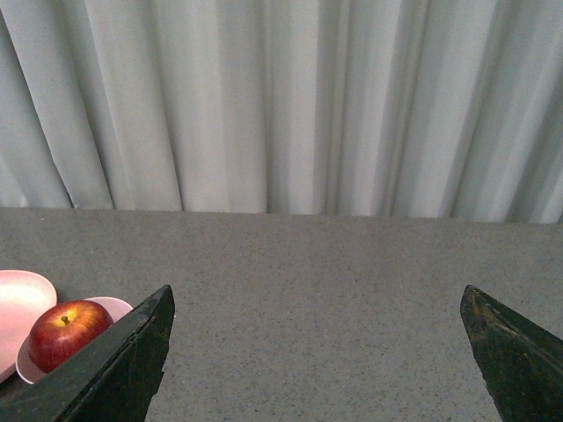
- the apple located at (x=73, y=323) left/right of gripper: left
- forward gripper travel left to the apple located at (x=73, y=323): 17.2 centimetres
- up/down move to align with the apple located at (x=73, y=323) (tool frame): down 20.0 centimetres
